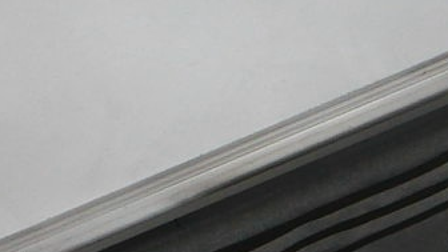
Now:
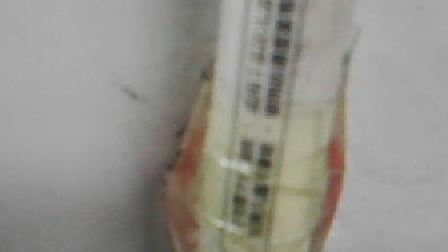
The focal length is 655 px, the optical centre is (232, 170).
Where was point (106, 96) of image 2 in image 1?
out of view
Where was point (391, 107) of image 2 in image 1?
out of view
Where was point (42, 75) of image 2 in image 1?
out of view
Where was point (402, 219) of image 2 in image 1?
out of view
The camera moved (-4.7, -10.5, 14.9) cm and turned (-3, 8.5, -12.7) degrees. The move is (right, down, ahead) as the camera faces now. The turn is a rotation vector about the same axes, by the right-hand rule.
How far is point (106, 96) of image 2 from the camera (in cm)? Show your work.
In image 1: out of view, so can't triangulate
Depth by eye ≈ 9.7 cm
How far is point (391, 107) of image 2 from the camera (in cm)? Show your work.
In image 1: out of view, so can't triangulate
Depth by eye ≈ 11.1 cm
